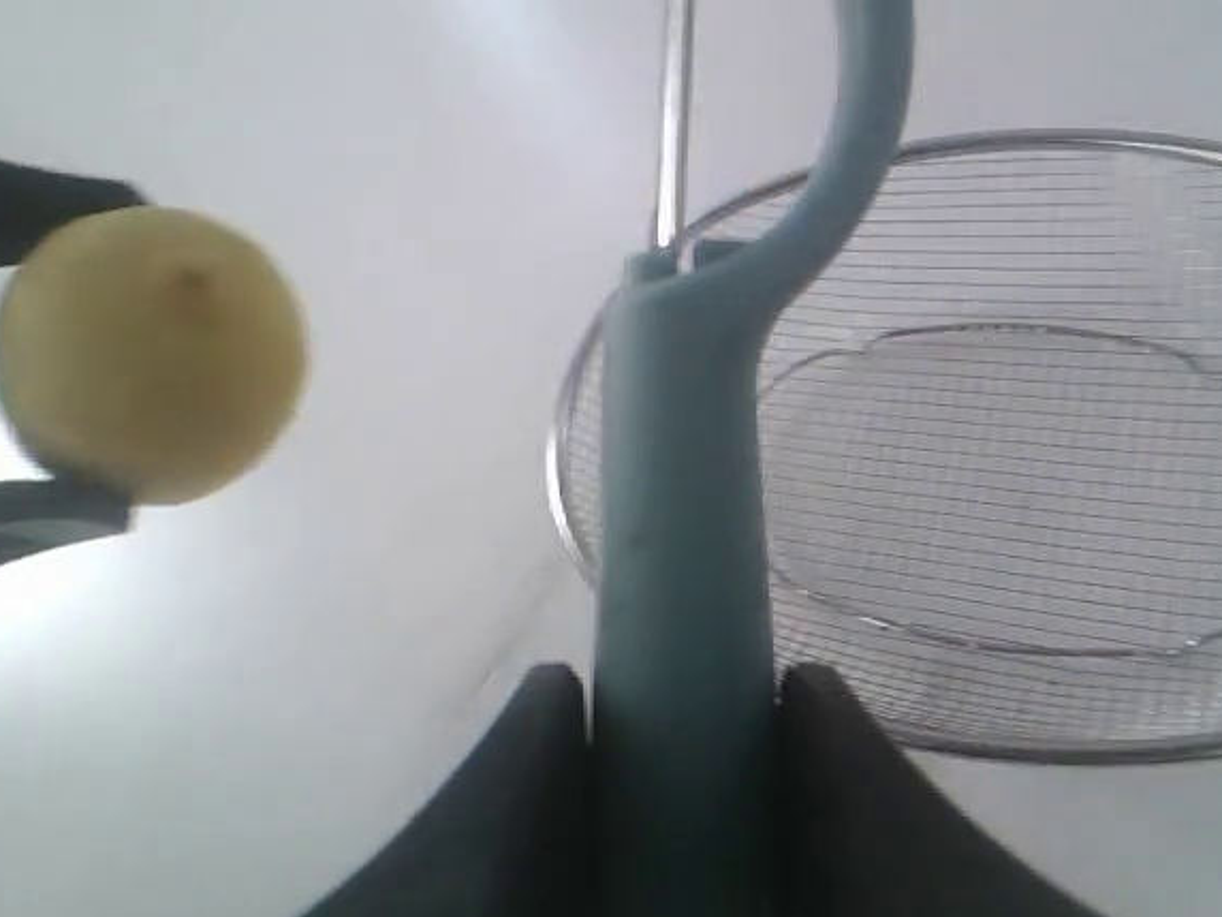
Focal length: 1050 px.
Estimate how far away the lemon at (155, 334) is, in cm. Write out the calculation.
Physical span ≈ 5.6 cm
Endpoints: (95, 479), (205, 217)
Span in the image = √((205 - 95)² + (479 - 217)²) = 284 px
Distance from the camera = focal length · physical span / span in the image = 1050 · 5.6 / 284 = 20.7 cm
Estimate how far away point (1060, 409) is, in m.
0.392
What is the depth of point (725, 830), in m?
0.083
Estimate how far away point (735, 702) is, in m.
0.103
